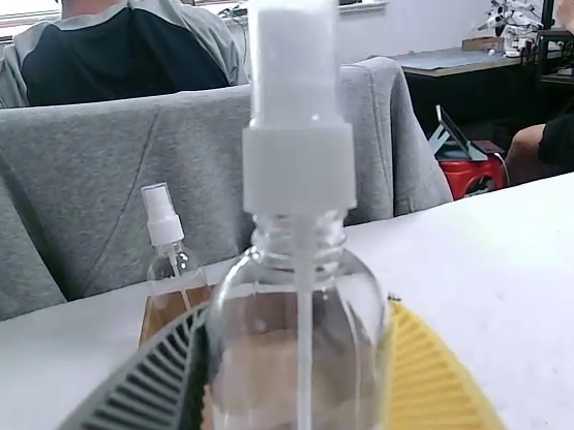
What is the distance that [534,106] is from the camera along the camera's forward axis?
187.2cm

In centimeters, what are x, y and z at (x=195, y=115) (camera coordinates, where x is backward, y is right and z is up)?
(-43.0, -8.4, 9.2)

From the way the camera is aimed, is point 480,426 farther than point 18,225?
No

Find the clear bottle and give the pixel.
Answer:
[296,318]

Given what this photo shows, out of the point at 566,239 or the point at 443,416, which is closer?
the point at 443,416

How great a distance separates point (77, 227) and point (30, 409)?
17.0cm

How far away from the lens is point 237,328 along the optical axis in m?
0.10

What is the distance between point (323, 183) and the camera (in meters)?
0.09

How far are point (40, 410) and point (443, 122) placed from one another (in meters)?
1.56

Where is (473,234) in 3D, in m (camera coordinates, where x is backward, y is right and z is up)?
(-0.507, 0.200, -0.021)

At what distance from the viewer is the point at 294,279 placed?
9.8 cm

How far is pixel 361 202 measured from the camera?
21.66 inches

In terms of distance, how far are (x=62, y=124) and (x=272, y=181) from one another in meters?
0.38

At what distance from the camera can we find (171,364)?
0.10m

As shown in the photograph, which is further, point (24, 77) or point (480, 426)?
point (24, 77)

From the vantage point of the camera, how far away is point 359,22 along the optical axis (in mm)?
2102

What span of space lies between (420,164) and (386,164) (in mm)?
47

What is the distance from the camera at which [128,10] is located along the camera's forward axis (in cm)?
61.5
